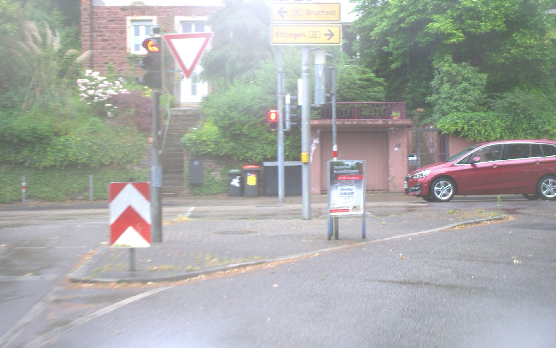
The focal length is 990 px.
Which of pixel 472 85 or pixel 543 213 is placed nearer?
pixel 543 213

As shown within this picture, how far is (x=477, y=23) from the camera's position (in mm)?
34464

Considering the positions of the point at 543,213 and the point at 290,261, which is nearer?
the point at 290,261

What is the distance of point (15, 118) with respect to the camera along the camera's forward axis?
3292 centimetres

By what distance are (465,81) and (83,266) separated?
2416 cm

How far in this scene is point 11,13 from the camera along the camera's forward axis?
3427 cm

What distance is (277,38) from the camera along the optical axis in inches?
766

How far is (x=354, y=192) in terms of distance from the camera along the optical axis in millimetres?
15832

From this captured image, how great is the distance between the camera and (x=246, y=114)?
33.5m

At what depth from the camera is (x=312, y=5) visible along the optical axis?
19575 mm

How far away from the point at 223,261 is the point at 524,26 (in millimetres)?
25870

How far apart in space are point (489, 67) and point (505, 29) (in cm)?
703

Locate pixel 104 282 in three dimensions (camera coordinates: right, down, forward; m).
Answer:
(-1.96, 1.26, 11.32)

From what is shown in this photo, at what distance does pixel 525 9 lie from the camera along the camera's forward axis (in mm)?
34532

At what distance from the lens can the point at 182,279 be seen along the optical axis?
449 inches

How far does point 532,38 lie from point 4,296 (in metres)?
26.9

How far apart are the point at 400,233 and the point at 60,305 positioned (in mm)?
8208

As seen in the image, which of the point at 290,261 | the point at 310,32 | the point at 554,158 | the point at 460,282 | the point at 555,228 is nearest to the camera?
the point at 460,282

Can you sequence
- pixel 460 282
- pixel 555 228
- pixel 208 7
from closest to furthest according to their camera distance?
1. pixel 460 282
2. pixel 555 228
3. pixel 208 7

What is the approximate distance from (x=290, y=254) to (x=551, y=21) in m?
24.3

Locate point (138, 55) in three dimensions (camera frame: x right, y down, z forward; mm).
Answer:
(-5687, -4729, 41105)

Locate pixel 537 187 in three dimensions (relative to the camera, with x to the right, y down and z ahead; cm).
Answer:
(672, 44, 2549)

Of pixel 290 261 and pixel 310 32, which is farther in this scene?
pixel 310 32
